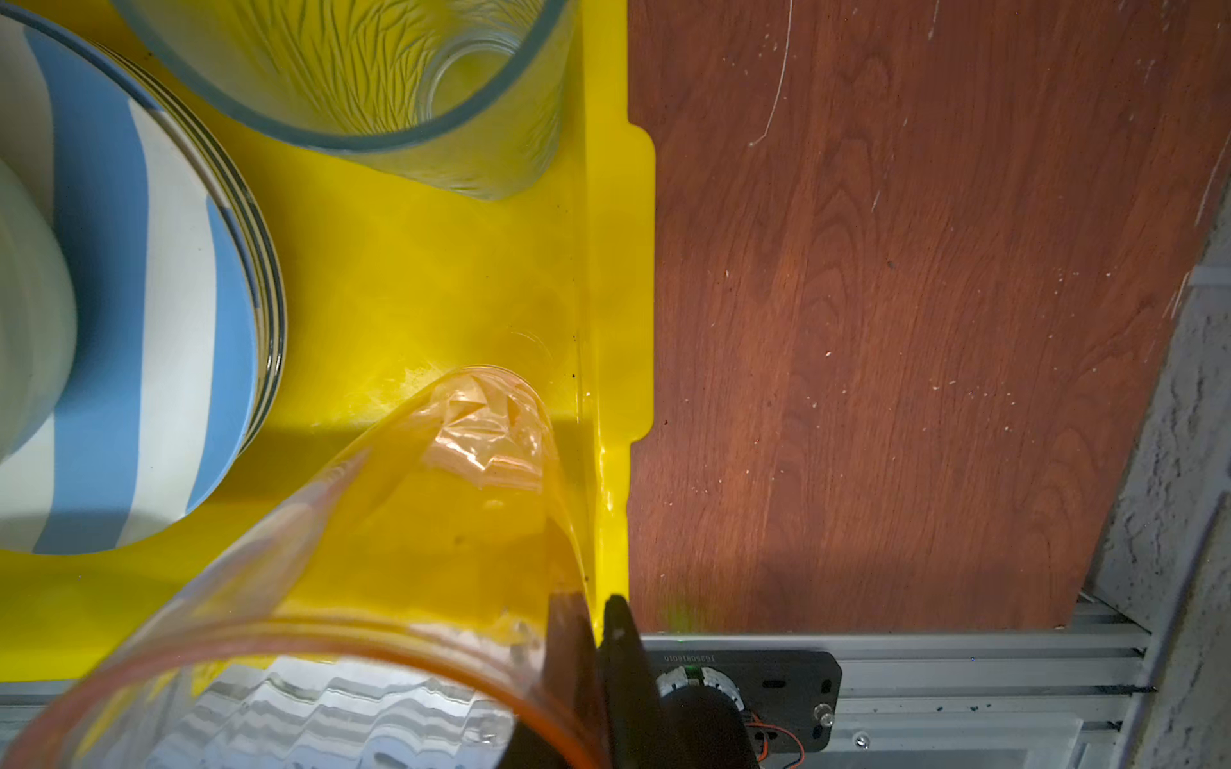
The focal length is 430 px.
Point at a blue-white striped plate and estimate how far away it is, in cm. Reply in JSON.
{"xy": [134, 450], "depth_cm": 19.2}
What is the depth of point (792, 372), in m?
0.24
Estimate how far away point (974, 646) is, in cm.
29.3
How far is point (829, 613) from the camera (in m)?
0.28
